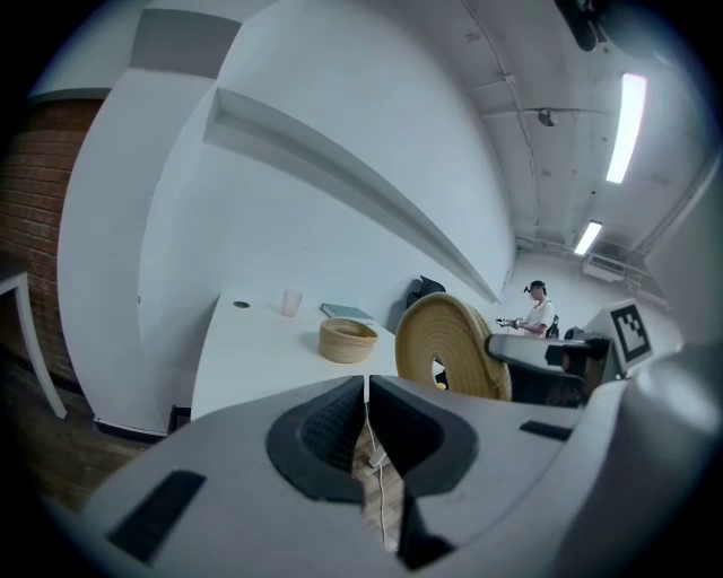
[INFO] camera depth of the surface at (389, 227) (meters): 1.064
[INFO] d(the surface at (358, 373), the grey ledge at (339, 169)) (meters): 0.908
[INFO] the surface at (498, 169) minus the surface at (301, 149) depth (meters): 1.135
